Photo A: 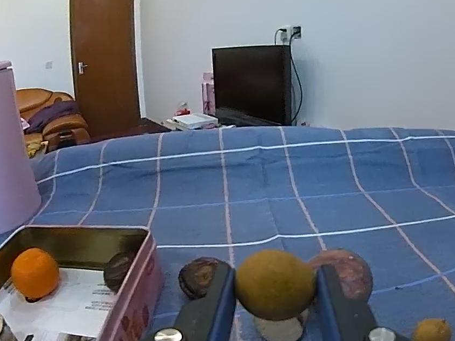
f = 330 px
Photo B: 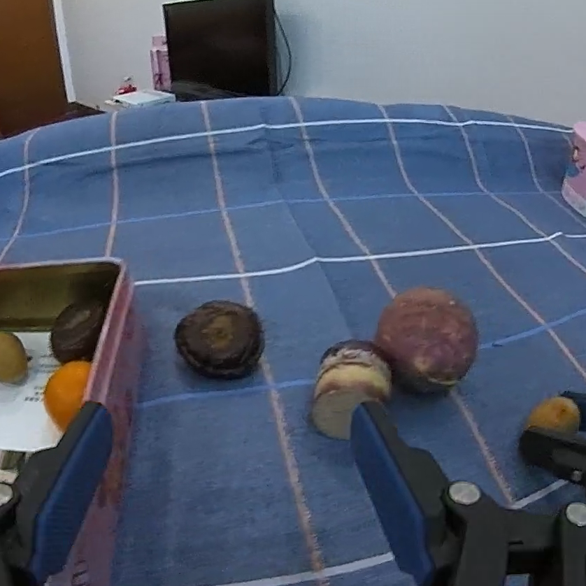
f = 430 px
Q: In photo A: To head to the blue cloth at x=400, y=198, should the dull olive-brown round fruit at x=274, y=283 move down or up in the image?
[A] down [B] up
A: [B] up
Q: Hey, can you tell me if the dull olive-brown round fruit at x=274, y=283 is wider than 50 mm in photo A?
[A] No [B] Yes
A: [A] No
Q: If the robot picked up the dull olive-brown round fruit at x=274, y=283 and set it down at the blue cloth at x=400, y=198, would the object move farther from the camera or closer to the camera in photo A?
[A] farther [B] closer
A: [A] farther
